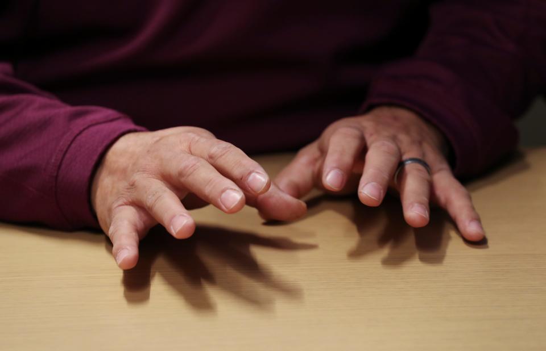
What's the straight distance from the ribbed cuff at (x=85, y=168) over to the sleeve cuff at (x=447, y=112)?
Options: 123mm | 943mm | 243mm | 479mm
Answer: 243mm
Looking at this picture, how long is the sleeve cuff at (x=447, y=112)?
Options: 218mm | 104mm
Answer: 104mm
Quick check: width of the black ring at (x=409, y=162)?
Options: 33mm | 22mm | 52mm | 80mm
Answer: 22mm
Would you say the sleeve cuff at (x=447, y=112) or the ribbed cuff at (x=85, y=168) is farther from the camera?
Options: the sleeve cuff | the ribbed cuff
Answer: the sleeve cuff
